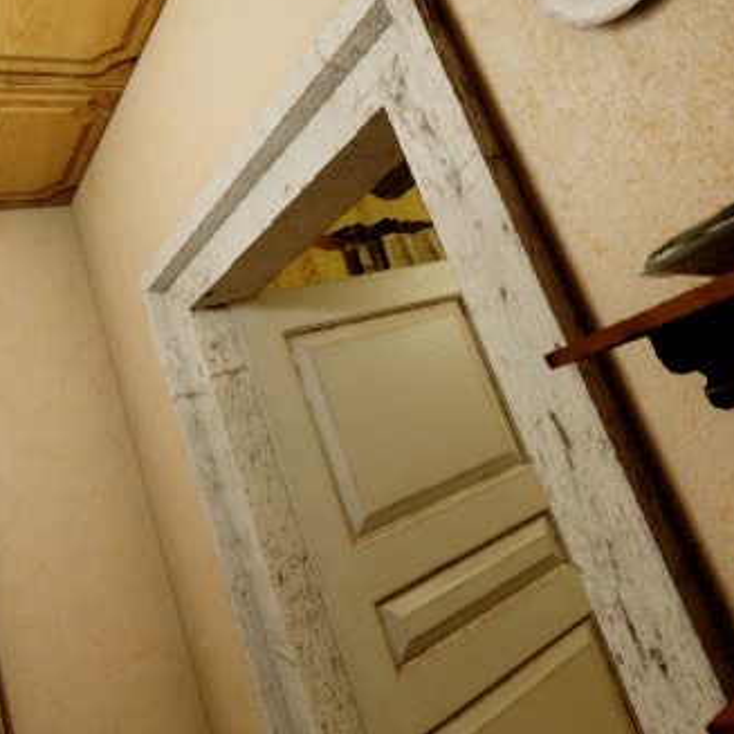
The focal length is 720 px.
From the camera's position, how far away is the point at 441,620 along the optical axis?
2.34 metres

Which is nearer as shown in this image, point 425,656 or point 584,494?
point 584,494

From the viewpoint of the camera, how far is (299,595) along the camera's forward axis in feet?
7.05

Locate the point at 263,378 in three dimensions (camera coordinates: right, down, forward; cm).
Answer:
(-32, 2, 224)

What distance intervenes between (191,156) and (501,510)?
1571 mm

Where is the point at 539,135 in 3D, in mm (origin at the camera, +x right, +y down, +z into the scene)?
(272, -367, 1080)

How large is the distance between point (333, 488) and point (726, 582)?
4.49 feet

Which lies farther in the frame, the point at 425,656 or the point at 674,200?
the point at 425,656

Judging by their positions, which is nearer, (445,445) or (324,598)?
(324,598)

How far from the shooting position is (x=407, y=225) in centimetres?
378

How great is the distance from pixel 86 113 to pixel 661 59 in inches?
80.9

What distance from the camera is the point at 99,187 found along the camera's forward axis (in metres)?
2.65

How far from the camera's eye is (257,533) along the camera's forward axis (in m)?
2.13

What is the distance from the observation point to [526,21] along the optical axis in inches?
41.2

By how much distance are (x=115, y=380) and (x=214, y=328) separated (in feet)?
2.75

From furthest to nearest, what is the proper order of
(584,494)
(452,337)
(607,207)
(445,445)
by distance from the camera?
(452,337) > (445,445) > (584,494) > (607,207)

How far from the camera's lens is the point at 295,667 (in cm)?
210

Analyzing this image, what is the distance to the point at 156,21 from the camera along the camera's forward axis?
203cm

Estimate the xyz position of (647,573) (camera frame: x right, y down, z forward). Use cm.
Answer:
(39, 28, 106)

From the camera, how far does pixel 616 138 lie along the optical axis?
3.22 feet

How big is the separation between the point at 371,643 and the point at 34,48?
6.44ft

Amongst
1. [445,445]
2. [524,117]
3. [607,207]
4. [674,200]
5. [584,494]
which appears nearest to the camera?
[674,200]

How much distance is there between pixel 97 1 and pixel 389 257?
1985 millimetres
